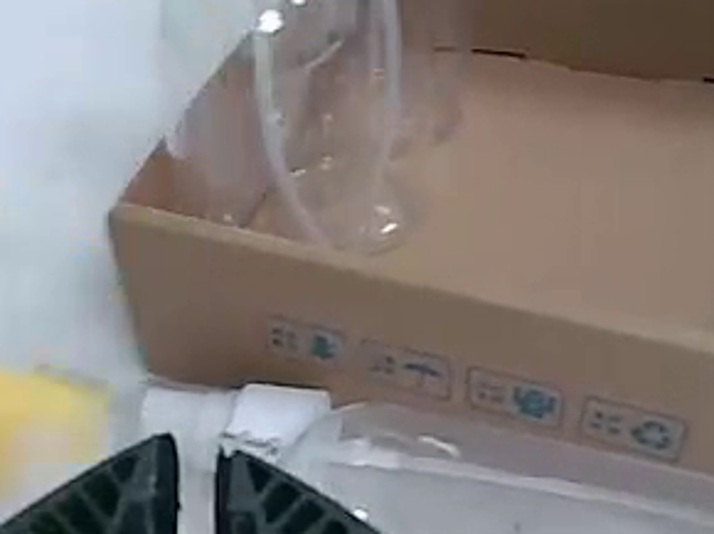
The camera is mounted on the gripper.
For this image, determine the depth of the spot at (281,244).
22.3 centimeters
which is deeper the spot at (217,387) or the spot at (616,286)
the spot at (616,286)
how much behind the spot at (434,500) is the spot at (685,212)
7.2 centimeters
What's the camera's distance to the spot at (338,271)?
21.9 centimeters
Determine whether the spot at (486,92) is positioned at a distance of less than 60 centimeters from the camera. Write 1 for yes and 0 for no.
1
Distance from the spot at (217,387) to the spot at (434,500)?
5.6 centimeters
